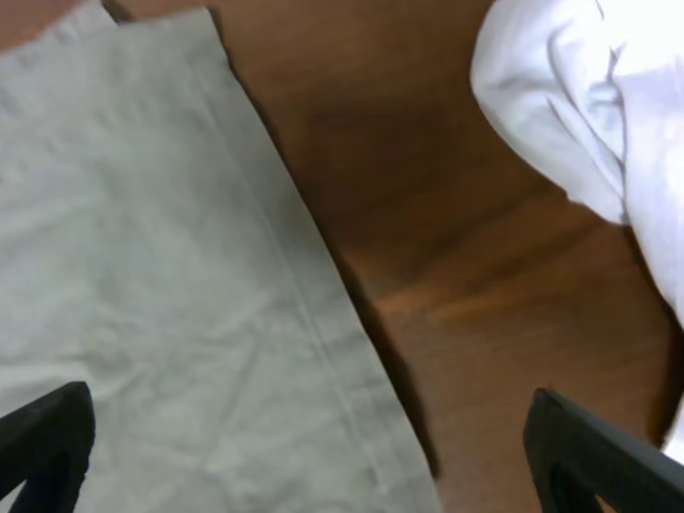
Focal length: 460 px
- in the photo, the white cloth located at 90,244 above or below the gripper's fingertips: above
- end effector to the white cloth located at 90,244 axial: 128 mm
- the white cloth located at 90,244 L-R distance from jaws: 104 mm to the left
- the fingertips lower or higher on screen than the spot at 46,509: higher
